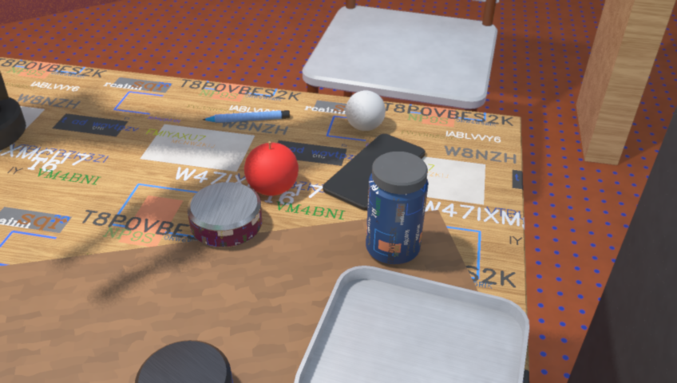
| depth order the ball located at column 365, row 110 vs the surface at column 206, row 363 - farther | The ball located at column 365, row 110 |
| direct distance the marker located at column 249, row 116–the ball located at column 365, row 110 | 17 cm |
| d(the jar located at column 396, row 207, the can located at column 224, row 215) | 20 cm |
